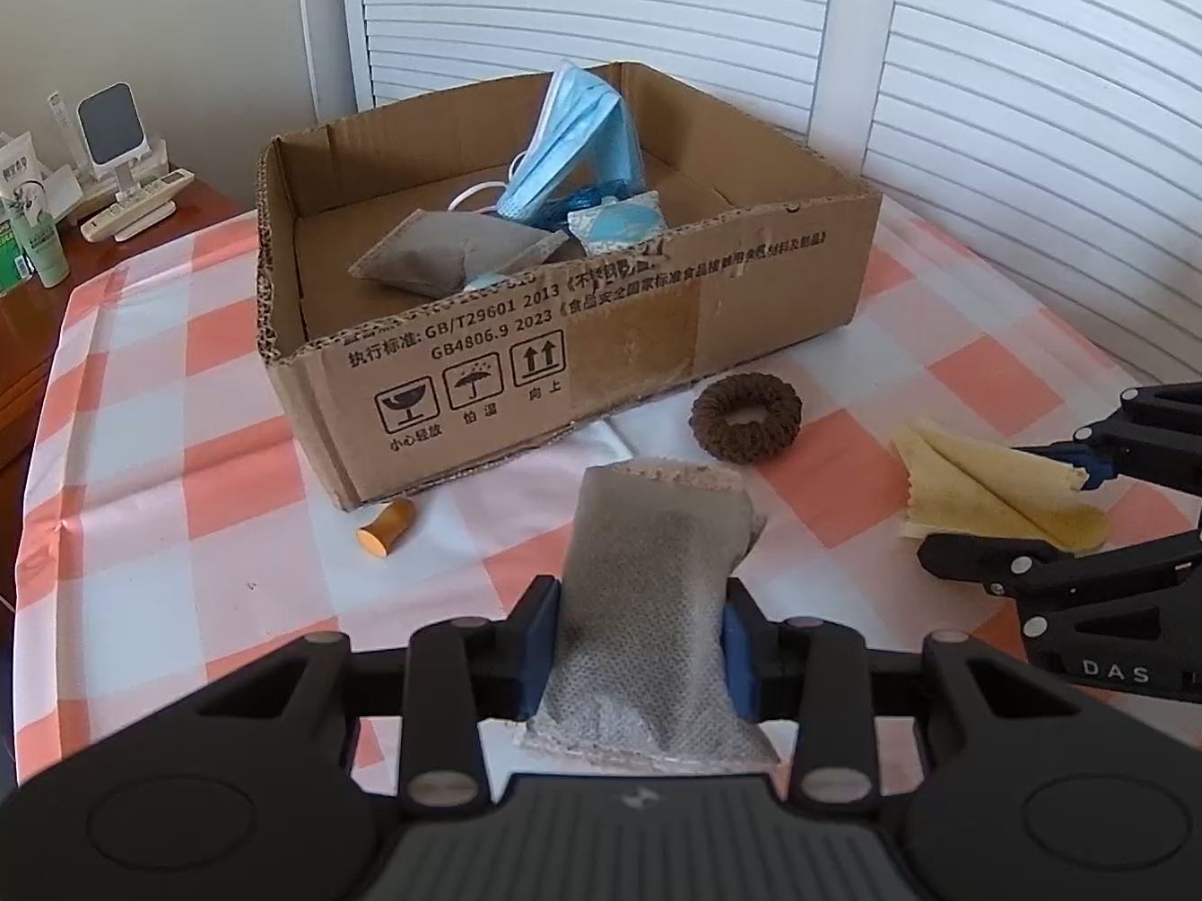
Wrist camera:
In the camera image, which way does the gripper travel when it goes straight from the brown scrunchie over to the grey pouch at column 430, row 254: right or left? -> Left
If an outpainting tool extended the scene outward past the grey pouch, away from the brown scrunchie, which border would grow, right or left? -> Left
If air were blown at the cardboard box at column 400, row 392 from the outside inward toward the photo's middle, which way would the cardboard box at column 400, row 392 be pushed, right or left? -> Right
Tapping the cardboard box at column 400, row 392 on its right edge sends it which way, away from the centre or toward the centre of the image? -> Away from the centre
